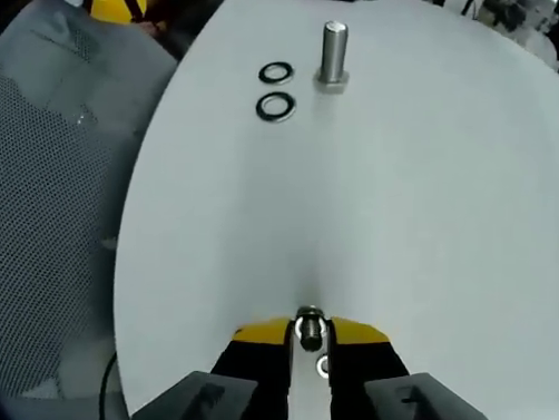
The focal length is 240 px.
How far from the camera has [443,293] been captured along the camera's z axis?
0.458 ft

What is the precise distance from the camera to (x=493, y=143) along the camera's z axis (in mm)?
168

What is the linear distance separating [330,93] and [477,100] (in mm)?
188

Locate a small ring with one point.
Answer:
(323, 367)

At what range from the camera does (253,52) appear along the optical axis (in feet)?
0.754

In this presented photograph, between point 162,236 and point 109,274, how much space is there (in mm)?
98

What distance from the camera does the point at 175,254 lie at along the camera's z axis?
0.172m

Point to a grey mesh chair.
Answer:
(31,172)

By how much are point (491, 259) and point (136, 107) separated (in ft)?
1.283

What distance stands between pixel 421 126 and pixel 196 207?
0.690 ft

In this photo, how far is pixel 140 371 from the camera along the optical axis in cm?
14.6

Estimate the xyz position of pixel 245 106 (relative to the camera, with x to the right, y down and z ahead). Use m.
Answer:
(-0.033, -0.096, 0.204)

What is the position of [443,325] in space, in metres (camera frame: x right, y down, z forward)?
(0.124, 0.089, 0.132)

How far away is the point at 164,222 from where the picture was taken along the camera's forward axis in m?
0.181

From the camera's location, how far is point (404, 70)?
20.3 centimetres

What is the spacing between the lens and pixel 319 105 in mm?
196

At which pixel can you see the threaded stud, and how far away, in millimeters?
[334, 54], 159 millimeters

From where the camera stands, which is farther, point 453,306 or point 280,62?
point 280,62

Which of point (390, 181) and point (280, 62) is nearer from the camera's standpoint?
point (390, 181)

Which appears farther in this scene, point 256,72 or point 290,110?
point 256,72
